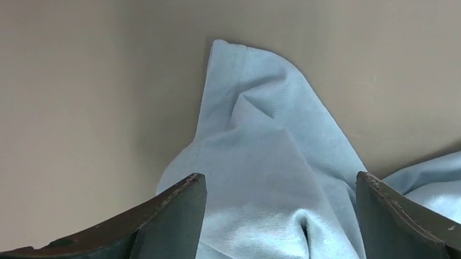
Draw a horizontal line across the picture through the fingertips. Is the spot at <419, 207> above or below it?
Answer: below
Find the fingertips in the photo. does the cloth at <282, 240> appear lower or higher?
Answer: lower
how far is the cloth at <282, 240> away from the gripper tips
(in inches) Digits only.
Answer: 1.7
